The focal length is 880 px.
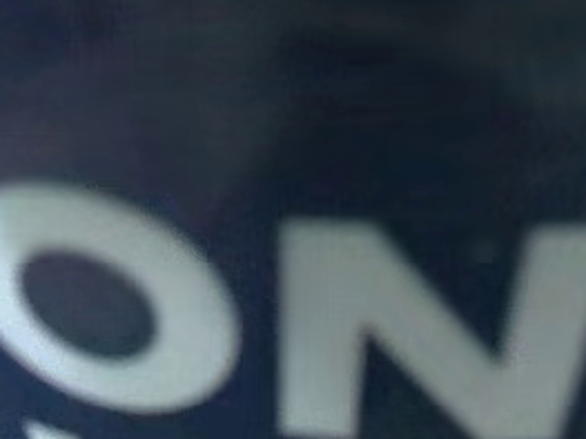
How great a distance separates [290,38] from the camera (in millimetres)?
42

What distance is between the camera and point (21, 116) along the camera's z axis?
0.147 feet

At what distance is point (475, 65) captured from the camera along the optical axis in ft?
0.14

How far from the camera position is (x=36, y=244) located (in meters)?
0.05

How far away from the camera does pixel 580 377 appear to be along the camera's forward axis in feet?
0.17

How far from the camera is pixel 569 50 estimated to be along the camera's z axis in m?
0.04

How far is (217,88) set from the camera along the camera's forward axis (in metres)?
0.04

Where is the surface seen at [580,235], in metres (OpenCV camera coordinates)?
(0.015, 0.001, 0.047)

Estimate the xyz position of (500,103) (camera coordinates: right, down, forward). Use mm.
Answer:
(10, -6, 43)

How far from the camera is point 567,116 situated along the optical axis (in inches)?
1.74

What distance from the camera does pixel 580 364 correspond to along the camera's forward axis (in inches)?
2.00
